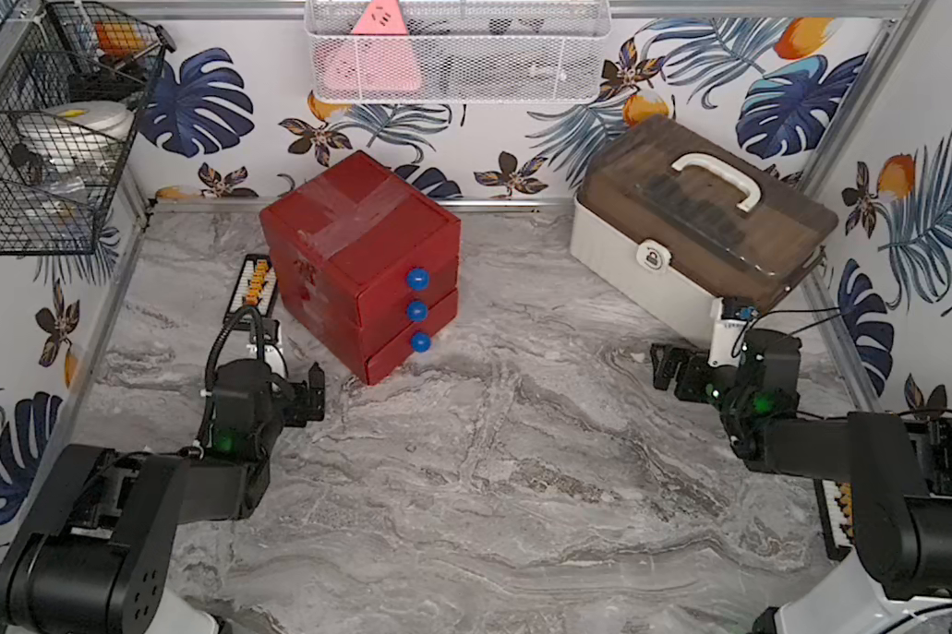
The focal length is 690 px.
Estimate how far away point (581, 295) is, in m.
1.120
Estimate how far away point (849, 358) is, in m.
1.101
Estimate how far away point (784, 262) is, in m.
0.884
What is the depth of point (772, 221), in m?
0.958
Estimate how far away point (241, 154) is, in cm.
119.6
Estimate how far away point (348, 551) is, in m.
0.865
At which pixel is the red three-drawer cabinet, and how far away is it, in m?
(368, 266), 0.870 m
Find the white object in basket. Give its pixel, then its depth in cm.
(85, 136), 81.5 cm
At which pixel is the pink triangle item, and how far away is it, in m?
(369, 60), 0.895 m
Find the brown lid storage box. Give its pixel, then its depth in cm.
(659, 209), 95.2 cm
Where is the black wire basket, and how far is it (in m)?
(32, 150), 0.835 m
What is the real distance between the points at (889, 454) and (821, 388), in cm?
55.3
